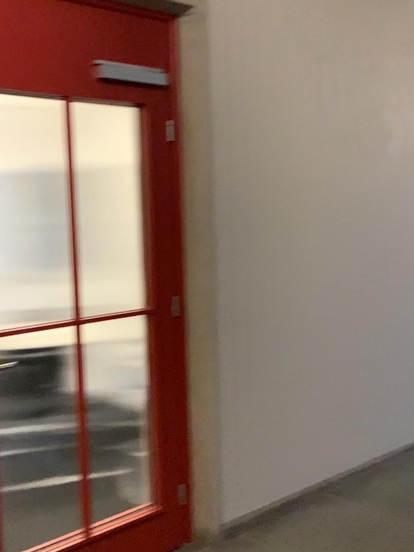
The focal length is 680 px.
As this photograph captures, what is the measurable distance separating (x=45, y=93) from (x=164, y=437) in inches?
61.4

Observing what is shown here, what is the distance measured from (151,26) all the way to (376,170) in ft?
5.67

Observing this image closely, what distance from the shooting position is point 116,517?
2.89m

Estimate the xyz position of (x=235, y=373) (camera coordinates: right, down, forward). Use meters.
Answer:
(0.13, 0.46, 3.25)

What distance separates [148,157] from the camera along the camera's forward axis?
116 inches

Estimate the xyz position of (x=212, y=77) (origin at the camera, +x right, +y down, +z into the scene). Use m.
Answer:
(0.03, -0.89, 3.07)

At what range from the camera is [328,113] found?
3.69m

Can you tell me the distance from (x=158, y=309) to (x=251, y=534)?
1.18 meters

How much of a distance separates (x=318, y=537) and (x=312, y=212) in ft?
5.26

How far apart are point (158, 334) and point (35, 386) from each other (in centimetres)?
126

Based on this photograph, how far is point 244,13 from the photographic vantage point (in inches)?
126

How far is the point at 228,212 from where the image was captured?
3.18m

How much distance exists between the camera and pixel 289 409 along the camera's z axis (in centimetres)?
357

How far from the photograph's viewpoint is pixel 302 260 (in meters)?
3.59

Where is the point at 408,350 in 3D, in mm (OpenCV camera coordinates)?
(1270, 473, 4398)

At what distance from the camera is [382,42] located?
4.03 metres

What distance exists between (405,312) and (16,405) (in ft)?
8.00

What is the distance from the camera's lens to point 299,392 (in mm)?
3623
